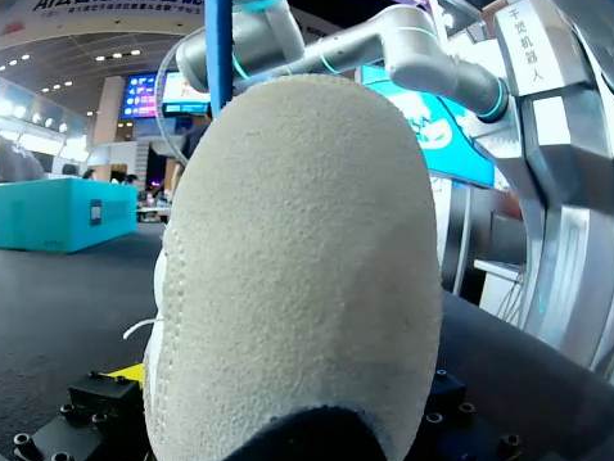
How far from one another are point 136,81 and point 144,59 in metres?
0.598

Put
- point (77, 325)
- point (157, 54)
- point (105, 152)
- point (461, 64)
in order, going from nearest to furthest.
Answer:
1. point (77, 325)
2. point (461, 64)
3. point (105, 152)
4. point (157, 54)

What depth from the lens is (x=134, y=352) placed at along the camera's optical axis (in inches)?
5.58

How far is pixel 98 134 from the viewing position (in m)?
4.631

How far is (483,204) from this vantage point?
1.731 metres

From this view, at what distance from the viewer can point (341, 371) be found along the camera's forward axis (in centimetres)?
4.3

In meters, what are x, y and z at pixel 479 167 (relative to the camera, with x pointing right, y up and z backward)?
(1.222, 0.462, -1.597)

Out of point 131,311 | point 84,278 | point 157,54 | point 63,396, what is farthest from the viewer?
point 157,54

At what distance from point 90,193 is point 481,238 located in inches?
86.66

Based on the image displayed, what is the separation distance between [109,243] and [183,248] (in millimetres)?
586

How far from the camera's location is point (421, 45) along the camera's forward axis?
0.384 metres

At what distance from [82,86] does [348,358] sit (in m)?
7.574

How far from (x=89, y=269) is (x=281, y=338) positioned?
0.391 meters

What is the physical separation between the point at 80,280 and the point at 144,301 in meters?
0.117

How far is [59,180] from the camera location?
329mm

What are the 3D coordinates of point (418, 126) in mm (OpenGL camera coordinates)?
(724, 671, -1558)

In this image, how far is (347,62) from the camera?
1.515 ft

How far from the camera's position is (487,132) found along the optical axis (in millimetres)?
522

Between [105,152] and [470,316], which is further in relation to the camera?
[105,152]

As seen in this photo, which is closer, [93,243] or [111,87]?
[93,243]

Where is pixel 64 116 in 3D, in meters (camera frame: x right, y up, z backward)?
(-5.415, 2.912, -4.004)

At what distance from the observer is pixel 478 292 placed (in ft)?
5.785

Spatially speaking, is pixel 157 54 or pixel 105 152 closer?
pixel 105 152
